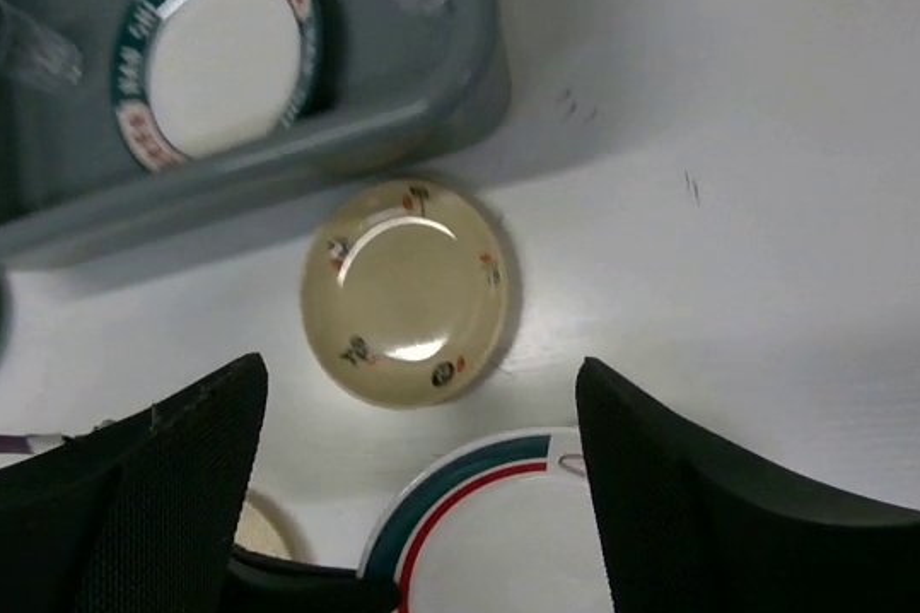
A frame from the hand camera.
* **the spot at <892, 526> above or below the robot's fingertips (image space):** below
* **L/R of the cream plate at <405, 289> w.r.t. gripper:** left
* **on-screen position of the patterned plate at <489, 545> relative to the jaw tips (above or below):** below
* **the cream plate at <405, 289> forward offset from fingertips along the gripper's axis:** 8 inches
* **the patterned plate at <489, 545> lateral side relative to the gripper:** right
